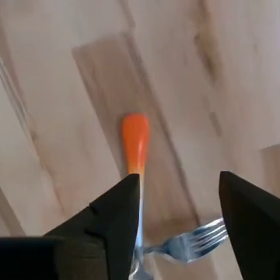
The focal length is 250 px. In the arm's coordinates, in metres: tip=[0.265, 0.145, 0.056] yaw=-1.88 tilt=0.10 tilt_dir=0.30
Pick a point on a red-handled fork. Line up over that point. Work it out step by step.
Red-handled fork: pixel (134, 144)
Where the gripper would land: (177, 143)
Error right in the picture ≈ -0.027 m
Error up in the picture ≈ 0.000 m
Picture right, in the arm's axes = (cos(yaw), sin(yaw)) = (cos(-1.88), sin(-1.88)) = (-0.304, -0.953)
Picture up, in the arm's axes = (-sin(yaw), cos(yaw)) = (0.953, -0.304)
Move = error right × picture right + error up × picture up = -0.027 × (-0.304, -0.953) + 0.000 × (0.953, -0.304) = (0.008, 0.026) m
Target = tip + move = (0.265, 0.145) + (0.008, 0.026) = (0.273, 0.171) m
Distance to move = √(0.008² + 0.026²) = 0.027 m
Lined up to begin with (within 0.02 m)? 0.027 ≥ 0.02, so no
